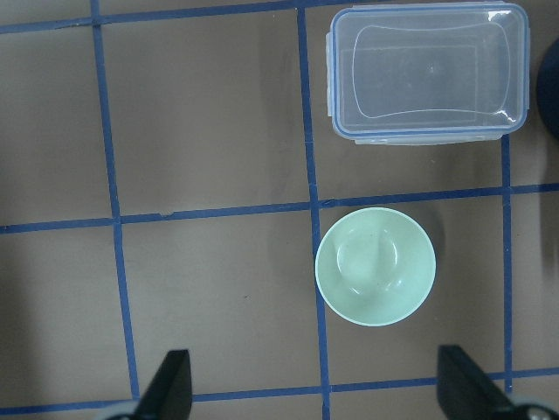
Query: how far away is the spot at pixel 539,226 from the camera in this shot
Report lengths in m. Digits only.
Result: 0.498
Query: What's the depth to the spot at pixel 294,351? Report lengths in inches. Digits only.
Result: 20.4
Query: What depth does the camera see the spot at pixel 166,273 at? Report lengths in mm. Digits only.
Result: 506
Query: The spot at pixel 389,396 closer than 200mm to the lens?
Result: No.
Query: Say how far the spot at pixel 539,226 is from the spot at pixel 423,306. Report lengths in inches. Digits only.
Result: 6.8
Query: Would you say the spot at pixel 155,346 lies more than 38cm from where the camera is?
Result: Yes.
